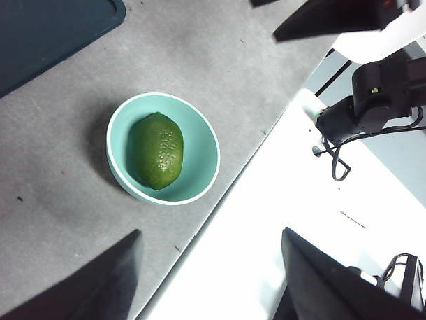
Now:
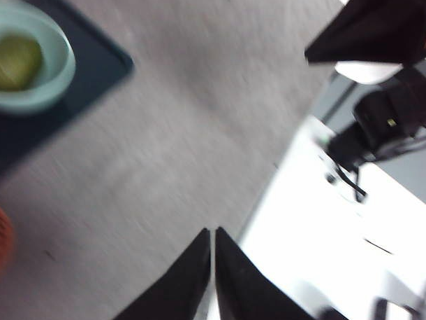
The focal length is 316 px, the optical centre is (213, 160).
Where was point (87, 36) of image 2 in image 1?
out of view
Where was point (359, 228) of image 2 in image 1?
[338, 202]
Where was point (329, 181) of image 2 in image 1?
[316, 154]
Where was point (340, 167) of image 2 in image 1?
[328, 141]
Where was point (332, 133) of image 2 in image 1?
[323, 105]
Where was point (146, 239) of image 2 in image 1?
[128, 193]
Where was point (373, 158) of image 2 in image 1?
[361, 134]
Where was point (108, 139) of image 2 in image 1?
[95, 88]
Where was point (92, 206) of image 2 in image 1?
[74, 154]
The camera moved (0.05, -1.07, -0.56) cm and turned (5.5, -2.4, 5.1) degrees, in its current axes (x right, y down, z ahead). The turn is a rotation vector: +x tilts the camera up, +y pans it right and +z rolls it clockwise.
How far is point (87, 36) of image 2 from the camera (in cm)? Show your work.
In image 1: out of view, so can't triangulate
Estimated depth ≈ 44.6 cm
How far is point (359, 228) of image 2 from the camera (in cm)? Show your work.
In image 1: (338, 202)
Lens distortion: small
Without the rotation = (338, 202) rotated by (-5.5, 2.4, -5.1) degrees = (360, 222)
Parallax in y = 222 − 228 = -6 px, too small to triangulate
Estimated depth ≈ 50.5 cm
